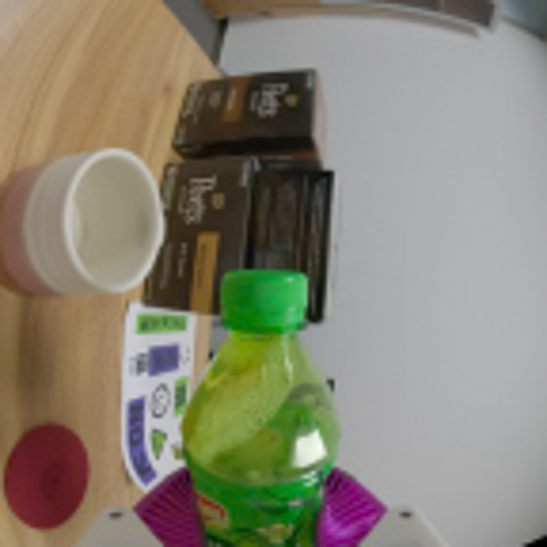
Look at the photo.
- Estimate how far from the lens the round dark-red lid @ 47,480 is. Measure in centimeters. Tell me briefly.
- Maybe 16 centimetres.
- What is the distance between the camera and the surface at 47,332, in centimeters? Tell me briefly.
- About 18 centimetres from the camera.
- Distance between the green bottle @ 260,476 and the plain grey-white floor @ 495,248 please
Measure in centimeters. Tell me briefly.
- roughly 156 centimetres
- Can you tell if the green bottle @ 260,476 is closer to the camera than the small flat white pack @ 161,370? (yes/no)
- Yes.
